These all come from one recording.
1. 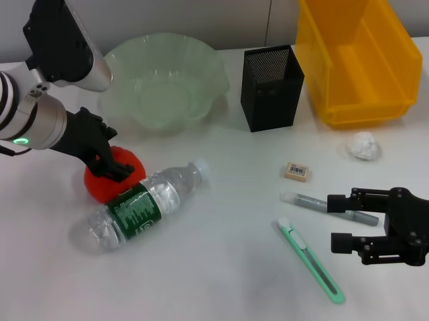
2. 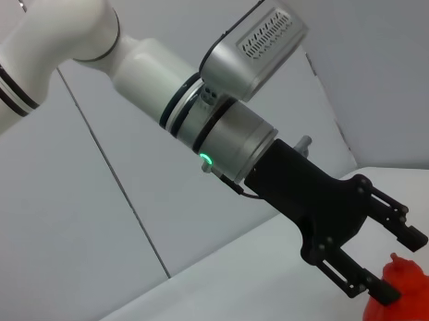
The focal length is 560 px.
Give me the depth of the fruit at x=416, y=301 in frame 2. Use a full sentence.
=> The camera sees the fruit at x=416, y=301 in frame 2 at a depth of 45.1 centimeters.
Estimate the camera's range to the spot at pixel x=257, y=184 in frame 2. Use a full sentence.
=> Along the camera's viewing axis, the spot at pixel x=257, y=184 in frame 2 is 46.7 centimeters out.
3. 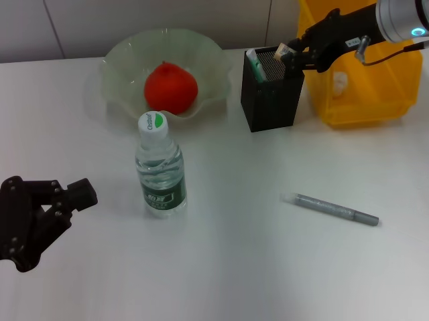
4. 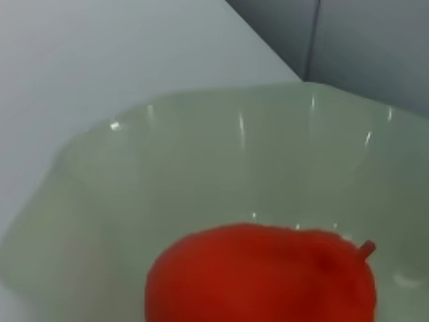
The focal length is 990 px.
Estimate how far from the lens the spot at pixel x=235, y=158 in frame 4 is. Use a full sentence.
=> From the look of it, the spot at pixel x=235, y=158 in frame 4 is 42.9 centimeters from the camera.
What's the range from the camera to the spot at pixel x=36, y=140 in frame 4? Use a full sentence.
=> Relative to the camera, the spot at pixel x=36, y=140 in frame 4 sits at a depth of 47.7 centimeters.
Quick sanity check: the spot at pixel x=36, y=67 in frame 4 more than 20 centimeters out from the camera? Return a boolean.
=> true
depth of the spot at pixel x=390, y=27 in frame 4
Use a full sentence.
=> Measured from the camera, the spot at pixel x=390, y=27 in frame 4 is 50.6 centimeters away.
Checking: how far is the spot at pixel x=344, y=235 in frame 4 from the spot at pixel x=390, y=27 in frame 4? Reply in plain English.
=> Straight-line distance, the spot at pixel x=344, y=235 in frame 4 to the spot at pixel x=390, y=27 in frame 4: 13.1 centimeters.
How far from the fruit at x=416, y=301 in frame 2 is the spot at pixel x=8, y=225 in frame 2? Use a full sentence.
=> The estimated distance from the fruit at x=416, y=301 in frame 2 to the spot at pixel x=8, y=225 in frame 2 is 62.1 centimeters.
